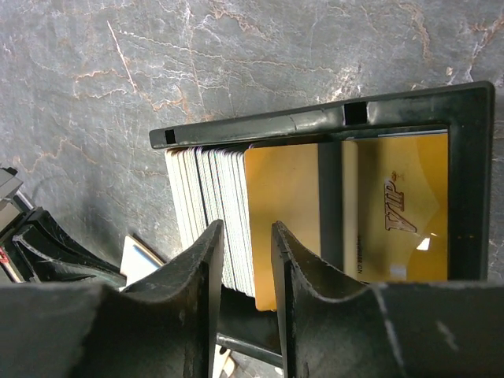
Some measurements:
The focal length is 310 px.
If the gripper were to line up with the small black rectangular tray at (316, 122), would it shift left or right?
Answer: Right, I think.
